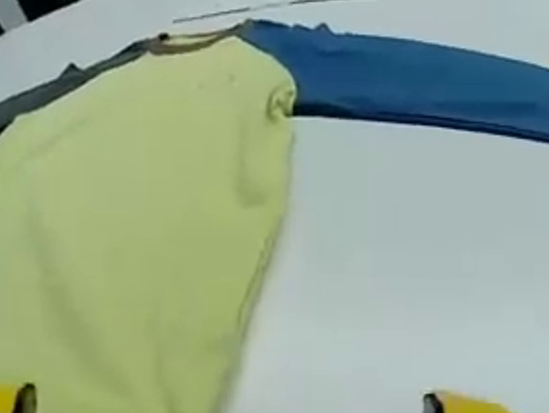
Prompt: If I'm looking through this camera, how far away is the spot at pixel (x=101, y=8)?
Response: approx. 86 cm

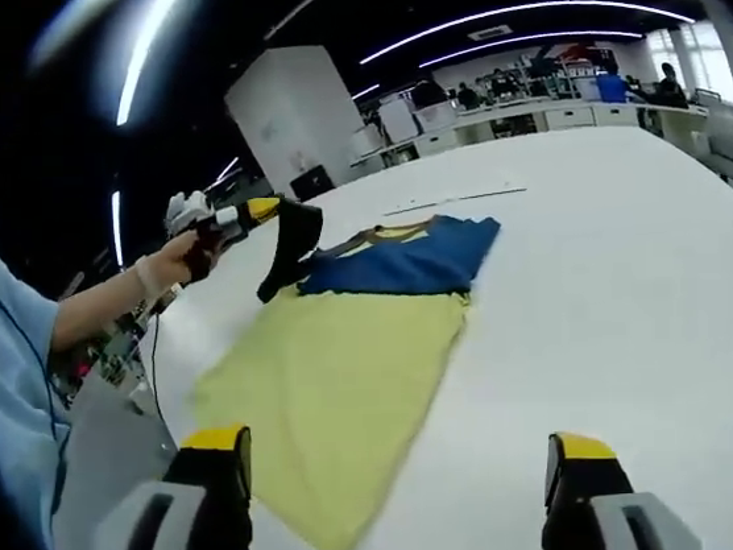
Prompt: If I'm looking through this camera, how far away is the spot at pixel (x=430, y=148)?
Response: approx. 210 cm

